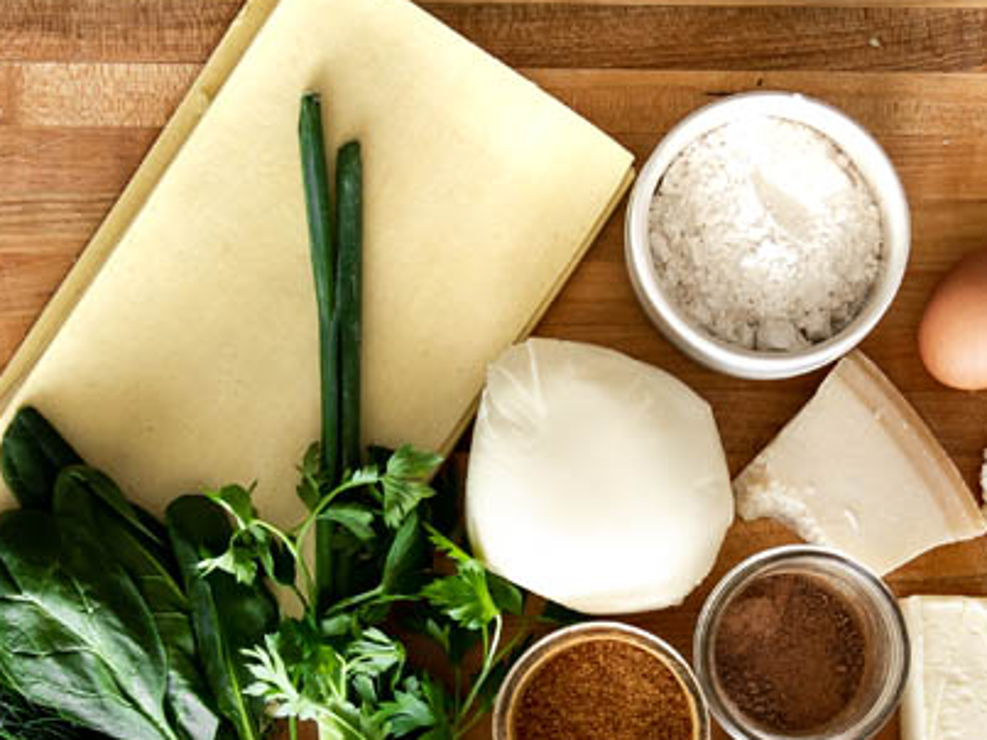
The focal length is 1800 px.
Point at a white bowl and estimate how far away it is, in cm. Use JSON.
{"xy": [863, 165], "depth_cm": 58.1}
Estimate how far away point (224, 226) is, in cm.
60.7
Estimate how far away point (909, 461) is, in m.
0.603
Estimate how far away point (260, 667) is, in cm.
55.8
